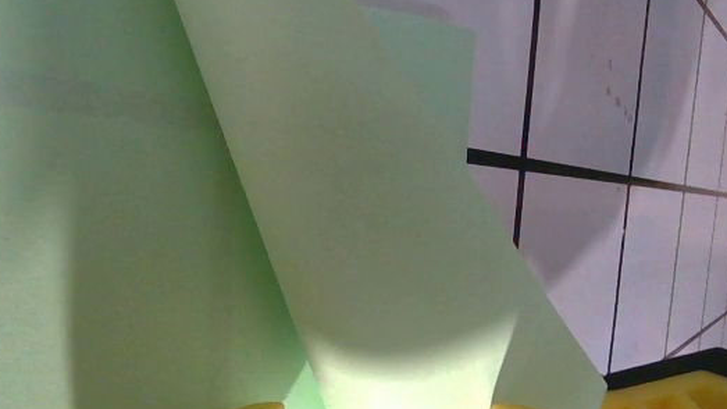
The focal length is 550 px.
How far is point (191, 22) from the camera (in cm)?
7.8
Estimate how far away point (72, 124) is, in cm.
7.0
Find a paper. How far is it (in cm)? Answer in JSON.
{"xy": [352, 242], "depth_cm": 8.3}
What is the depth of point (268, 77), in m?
0.08
